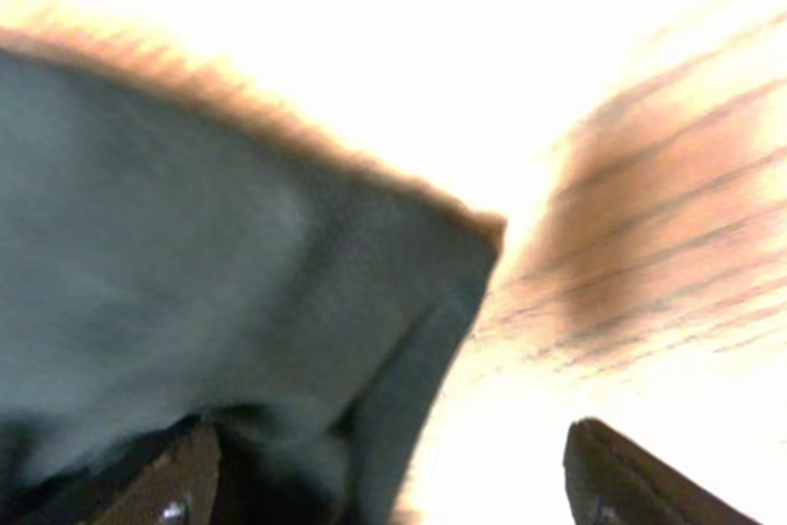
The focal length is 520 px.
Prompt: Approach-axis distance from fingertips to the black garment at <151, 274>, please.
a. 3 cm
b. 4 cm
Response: b

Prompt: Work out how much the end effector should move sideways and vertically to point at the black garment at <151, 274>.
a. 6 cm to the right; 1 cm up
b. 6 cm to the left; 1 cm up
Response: b

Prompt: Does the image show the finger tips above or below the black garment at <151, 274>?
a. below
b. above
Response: a

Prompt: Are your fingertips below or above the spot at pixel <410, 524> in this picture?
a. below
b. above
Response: b

